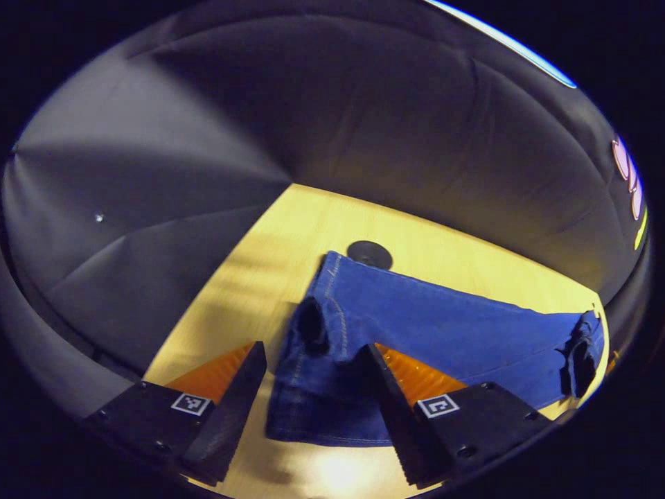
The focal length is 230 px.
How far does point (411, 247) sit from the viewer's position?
0.280 m

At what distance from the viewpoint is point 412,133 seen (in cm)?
20.4

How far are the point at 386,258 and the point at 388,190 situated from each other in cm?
11.6

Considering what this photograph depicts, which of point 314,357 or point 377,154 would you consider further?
point 377,154

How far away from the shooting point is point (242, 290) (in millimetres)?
187

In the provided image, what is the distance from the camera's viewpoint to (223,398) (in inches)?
2.66

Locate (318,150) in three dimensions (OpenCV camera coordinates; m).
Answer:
(-0.015, -0.143, 0.257)

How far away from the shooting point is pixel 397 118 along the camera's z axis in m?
0.191

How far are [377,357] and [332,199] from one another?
0.259 metres

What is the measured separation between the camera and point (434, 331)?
0.177m

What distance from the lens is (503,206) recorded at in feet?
0.819

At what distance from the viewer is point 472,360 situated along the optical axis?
0.509ft

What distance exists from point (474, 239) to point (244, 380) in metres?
0.390

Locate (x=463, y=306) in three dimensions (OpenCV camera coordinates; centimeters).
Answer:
(14.3, 6.9, 20.4)

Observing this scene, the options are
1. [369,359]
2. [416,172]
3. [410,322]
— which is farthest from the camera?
[416,172]

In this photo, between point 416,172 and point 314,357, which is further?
point 416,172

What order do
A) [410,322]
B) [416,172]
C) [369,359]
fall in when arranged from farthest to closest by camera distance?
[416,172], [410,322], [369,359]

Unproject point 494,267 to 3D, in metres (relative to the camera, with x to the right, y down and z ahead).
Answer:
(0.261, 0.031, 0.287)

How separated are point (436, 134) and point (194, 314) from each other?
1.038 ft

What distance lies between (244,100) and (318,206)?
19.3cm

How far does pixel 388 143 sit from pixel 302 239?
0.164 m

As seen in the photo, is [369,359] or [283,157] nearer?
[369,359]

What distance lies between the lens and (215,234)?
0.279 metres
